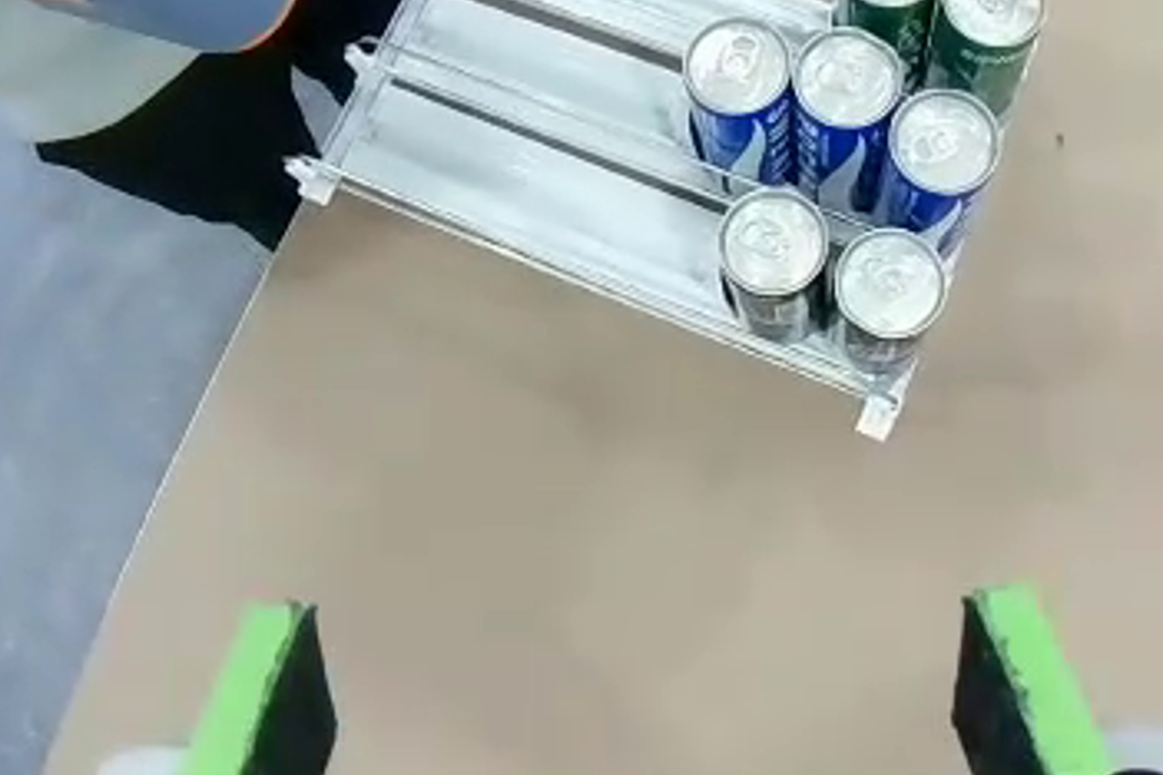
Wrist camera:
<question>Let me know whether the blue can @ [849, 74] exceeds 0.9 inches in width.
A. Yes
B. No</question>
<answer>A. Yes</answer>
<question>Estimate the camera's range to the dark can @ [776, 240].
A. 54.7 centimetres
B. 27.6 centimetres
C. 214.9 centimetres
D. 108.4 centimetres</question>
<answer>A. 54.7 centimetres</answer>
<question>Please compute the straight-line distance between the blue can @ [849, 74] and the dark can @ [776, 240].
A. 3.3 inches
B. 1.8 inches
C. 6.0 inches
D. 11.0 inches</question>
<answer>A. 3.3 inches</answer>
